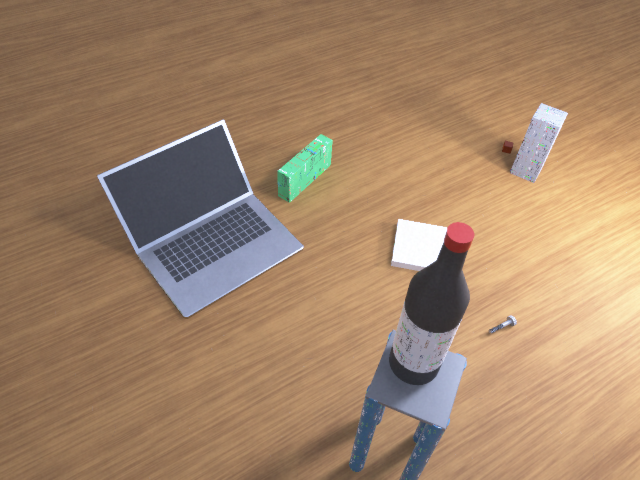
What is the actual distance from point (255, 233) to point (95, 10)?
3.941ft

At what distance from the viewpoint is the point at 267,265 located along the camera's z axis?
1.339 m

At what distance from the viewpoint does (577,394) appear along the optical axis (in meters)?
1.178

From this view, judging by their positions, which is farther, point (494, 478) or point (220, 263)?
point (220, 263)

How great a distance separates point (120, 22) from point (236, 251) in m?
1.117

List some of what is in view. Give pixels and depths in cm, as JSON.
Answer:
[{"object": "laptop", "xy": [197, 219], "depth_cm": 141.2}]

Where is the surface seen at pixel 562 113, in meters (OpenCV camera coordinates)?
(0.613, -0.320, 1.449)

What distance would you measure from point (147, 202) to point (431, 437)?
2.777ft

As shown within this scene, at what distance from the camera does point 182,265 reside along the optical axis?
132.8 centimetres

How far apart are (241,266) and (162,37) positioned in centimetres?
102.4

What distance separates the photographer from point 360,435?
36.62 inches

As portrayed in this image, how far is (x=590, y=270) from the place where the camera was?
1383 millimetres

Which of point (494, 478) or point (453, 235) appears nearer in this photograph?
point (453, 235)

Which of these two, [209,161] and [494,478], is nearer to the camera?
[494,478]

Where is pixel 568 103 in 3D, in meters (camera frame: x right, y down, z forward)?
(0.780, -0.428, 1.799)

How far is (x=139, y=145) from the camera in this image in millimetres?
1598

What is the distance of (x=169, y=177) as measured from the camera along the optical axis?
1356 millimetres

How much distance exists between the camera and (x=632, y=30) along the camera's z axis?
209.1cm
